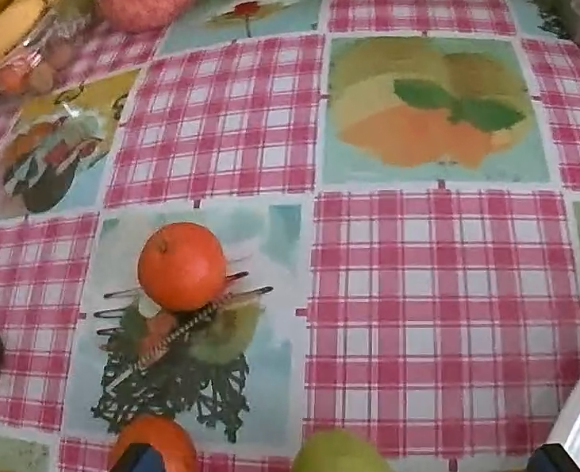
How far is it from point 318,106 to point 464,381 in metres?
0.164

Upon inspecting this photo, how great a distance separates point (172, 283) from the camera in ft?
0.668

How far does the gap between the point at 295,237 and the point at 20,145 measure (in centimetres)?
23.3

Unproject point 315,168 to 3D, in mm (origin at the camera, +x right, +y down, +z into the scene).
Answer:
(13, -34, 247)

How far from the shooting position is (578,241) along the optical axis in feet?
0.657

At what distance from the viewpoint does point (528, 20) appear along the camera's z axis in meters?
0.281

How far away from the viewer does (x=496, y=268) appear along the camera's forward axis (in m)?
0.203

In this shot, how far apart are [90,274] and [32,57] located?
0.192 metres

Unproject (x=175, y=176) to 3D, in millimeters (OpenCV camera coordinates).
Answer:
(-64, -34, 266)

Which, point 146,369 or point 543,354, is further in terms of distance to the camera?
point 146,369

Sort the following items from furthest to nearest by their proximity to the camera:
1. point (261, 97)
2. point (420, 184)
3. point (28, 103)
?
point (28, 103) → point (261, 97) → point (420, 184)

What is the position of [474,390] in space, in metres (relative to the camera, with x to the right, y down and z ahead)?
(0.075, 0.061, 0.180)

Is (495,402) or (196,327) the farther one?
(196,327)

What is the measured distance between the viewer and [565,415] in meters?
0.138

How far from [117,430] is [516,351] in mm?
183

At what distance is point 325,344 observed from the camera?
8.01 inches

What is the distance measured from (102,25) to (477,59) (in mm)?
308

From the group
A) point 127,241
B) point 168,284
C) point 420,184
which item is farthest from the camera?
point 127,241

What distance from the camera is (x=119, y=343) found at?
22.6 cm

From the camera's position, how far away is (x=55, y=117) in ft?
1.063

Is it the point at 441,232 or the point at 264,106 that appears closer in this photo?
the point at 441,232

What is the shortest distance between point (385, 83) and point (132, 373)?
20.3 centimetres

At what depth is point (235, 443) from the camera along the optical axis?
0.191 metres
